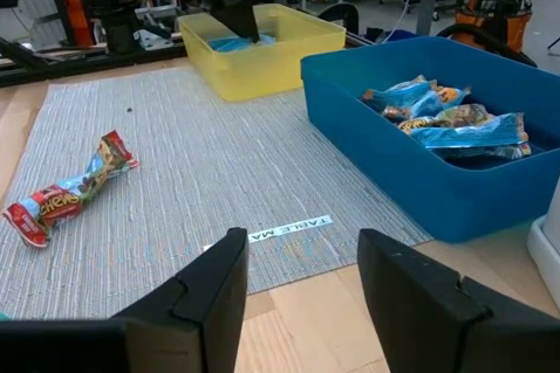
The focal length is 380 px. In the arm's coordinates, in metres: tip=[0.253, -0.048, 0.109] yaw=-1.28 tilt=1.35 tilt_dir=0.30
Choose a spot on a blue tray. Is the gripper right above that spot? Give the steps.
Blue tray: at (420, 194)
Spot straight below the gripper: below the image
Error right in the image ≈ 0.091 m
Error up in the image ≈ 0.140 m
Image right, in the arm's axes = (cos(yaw), sin(yaw)) = (cos(-1.28), sin(-1.28)) = (0.287, -0.958)
Image up, in the arm's axes = (-sin(yaw), cos(yaw)) = (0.958, 0.287)
Move = error right × image right + error up × image up = 0.091 × (0.287, -0.958) + 0.140 × (0.958, 0.287) = (0.160, -0.047) m
Goal = tip + move = (0.253, -0.048) + (0.160, -0.047) = (0.413, -0.095) m
Distance to move = √(0.160² + (-0.047)²) = 0.167 m
Lined up (within 0.02 m)? 0.167 ≥ 0.02, so no
